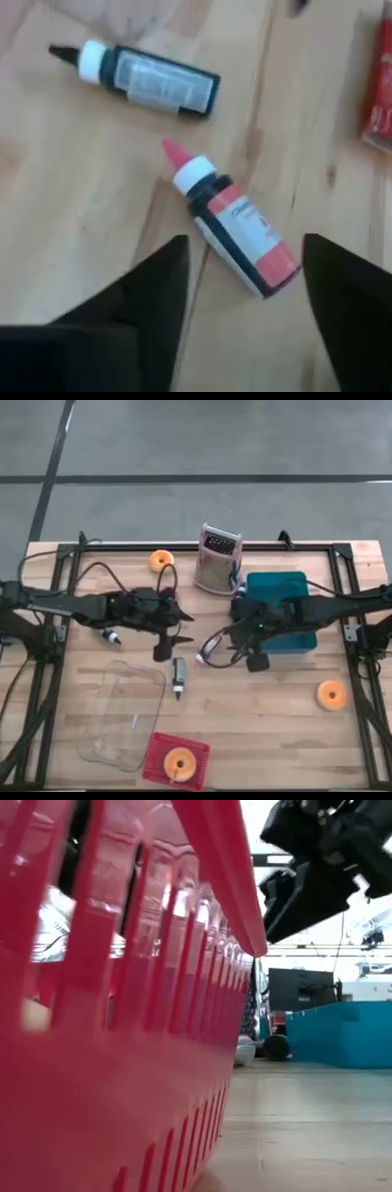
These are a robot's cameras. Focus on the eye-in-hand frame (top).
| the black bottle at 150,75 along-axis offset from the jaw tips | 15 centimetres |
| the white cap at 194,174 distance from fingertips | 12 centimetres |
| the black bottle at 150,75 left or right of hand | left |
